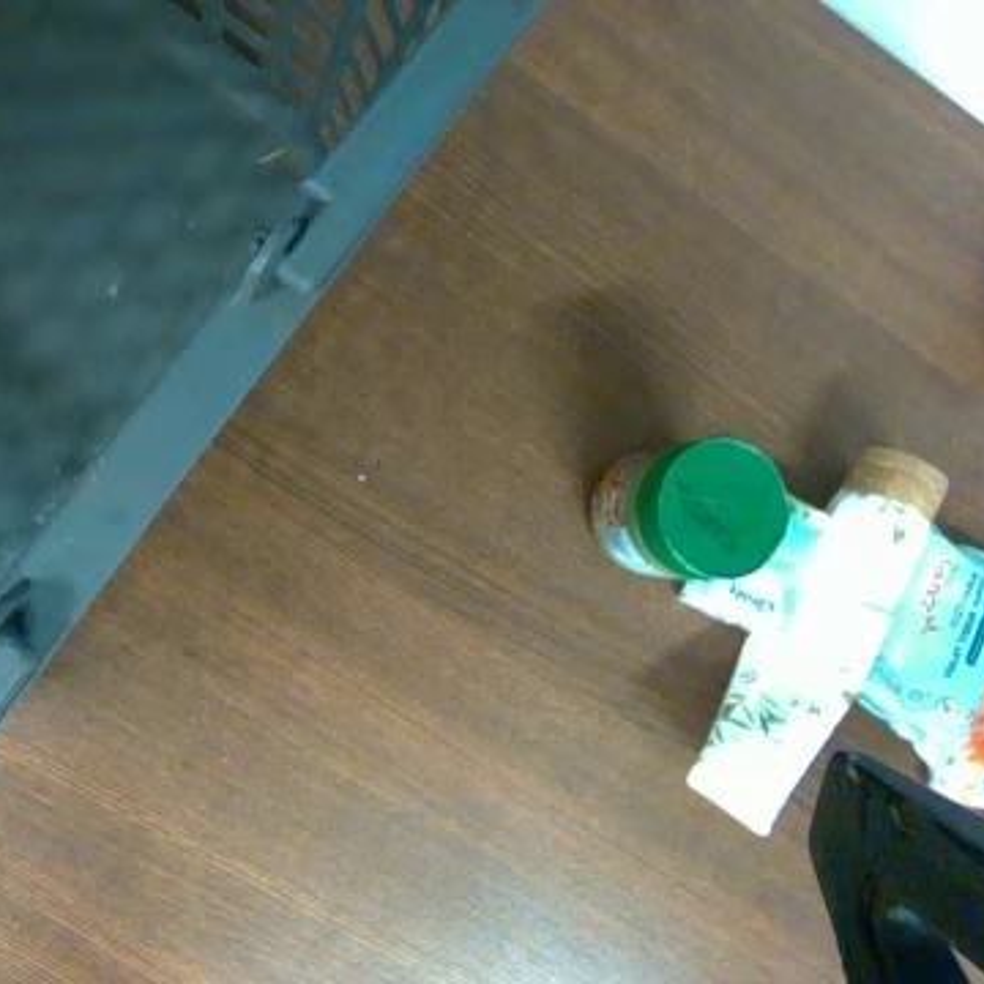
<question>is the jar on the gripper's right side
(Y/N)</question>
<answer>Y</answer>
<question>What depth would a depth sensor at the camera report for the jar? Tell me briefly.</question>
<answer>It's roughly 405mm from the lens.</answer>
